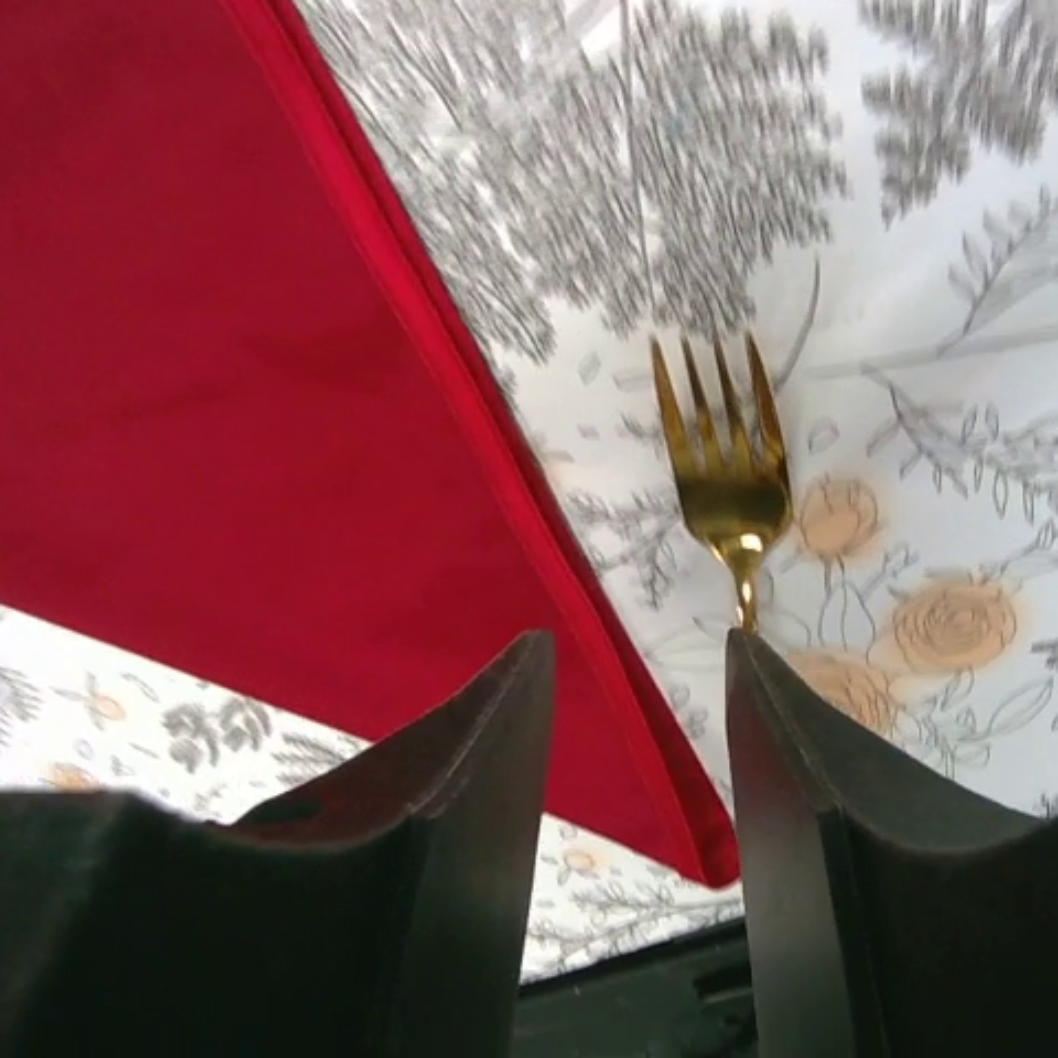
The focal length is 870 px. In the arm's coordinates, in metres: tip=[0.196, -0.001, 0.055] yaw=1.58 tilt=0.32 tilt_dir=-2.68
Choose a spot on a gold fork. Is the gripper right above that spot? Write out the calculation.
Gold fork: at (737, 497)
Where the gripper would land: (672, 508)
Offset right in the picture ≈ 0.014 m
Offset up in the picture ≈ 0.005 m
Picture right, in the arm's axes = (cos(yaw), sin(yaw)) = (cos(1.58), sin(1.58)) = (-0.009, 1.000)
Picture up, in the arm's axes = (-sin(yaw), cos(yaw)) = (-1.000, -0.009)
Move = offset right · picture right + offset up · picture up = 0.014 · (-0.009, 1.000) + 0.005 · (-1.000, -0.009) = (-0.005, 0.014) m
New position = tip + move = (0.196, -0.001) + (-0.005, 0.014) = (0.191, 0.013) m
Distance to move = √((-0.005)² + 0.014²) = 0.015 m
Lined up (within 0.02 m)? 0.015 < 0.02, so yes
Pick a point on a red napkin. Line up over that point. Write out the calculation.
Red napkin: at (236, 457)
Where the gripper would land: (672, 508)
Offset right in the picture ≈ -0.099 m
Offset up in the picture ≈ 0.006 m
Picture right, in the arm's axes = (cos(yaw), sin(yaw)) = (cos(1.58), sin(1.58)) = (-0.009, 1.000)
Picture up, in the arm's axes = (-sin(yaw), cos(yaw)) = (-1.000, -0.009)
Move = offset right · picture right + offset up · picture up = -0.099 · (-0.009, 1.000) + 0.006 · (-1.000, -0.009) = (-0.005, -0.099) m
New position = tip + move = (0.196, -0.001) + (-0.005, -0.099) = (0.191, -0.100) m
Distance to move = √((-0.005)² + (-0.099)²) = 0.099 m
Lined up to begin with (within 0.02 m)? 0.099 ≥ 0.02, so no
